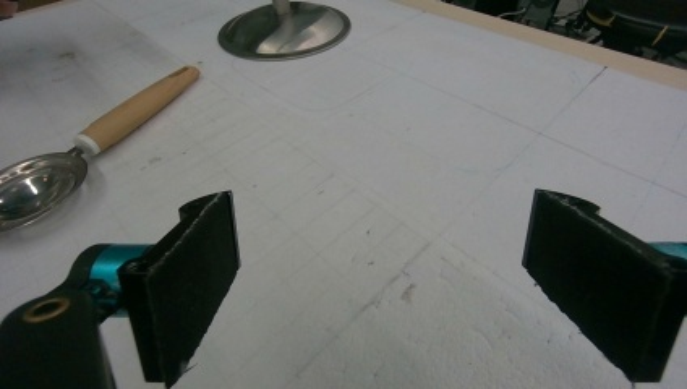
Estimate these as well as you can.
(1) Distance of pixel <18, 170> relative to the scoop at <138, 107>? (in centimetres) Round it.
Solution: roughly 9 centimetres
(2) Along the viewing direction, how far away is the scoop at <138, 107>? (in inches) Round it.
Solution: roughly 11 inches
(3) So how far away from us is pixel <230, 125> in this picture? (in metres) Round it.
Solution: roughly 0.28 metres
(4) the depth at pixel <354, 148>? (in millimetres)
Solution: roughly 251 millimetres
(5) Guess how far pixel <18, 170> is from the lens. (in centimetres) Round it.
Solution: roughly 24 centimetres
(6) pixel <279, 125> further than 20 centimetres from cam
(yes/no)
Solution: yes
